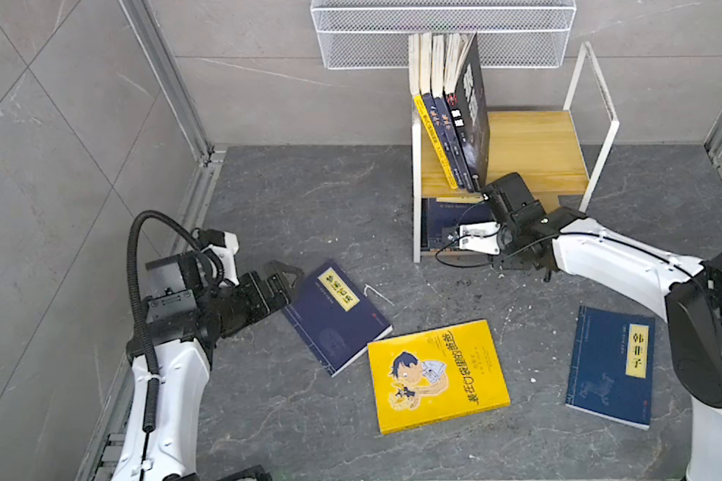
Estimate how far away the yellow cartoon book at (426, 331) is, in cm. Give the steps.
Real span ~ 20.8 cm
Edges: (367, 342), (486, 320)
Span in pixels = sqrt((486 - 367)**2 + (342 - 320)**2) = 121 px
Focal length ~ 540 px
Distance from the camera = focal length * real span / span in pixels = 540 * 20.8 / 121 = 92.8 cm
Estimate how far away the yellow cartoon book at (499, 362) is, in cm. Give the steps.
Real span ~ 14.4 cm
Edges: (486, 320), (512, 404)
Span in pixels = sqrt((512 - 486)**2 + (404 - 320)**2) = 88 px
Distance from the camera = focal length * real span / span in pixels = 540 * 14.4 / 88 = 88.4 cm
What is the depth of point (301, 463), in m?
0.813
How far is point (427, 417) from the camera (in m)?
0.842
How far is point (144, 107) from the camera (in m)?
1.058
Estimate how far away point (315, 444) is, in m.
0.825
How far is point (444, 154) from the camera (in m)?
0.820
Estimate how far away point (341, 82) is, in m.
1.110
